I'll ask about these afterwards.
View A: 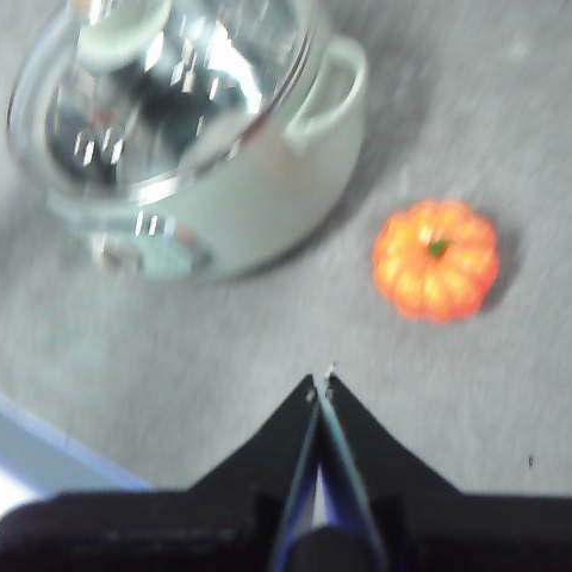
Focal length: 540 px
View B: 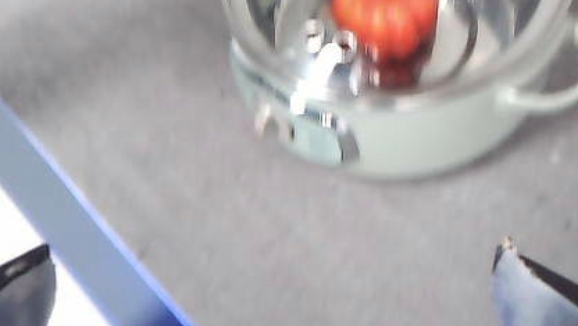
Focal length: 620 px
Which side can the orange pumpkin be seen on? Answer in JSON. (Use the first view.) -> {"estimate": "right"}
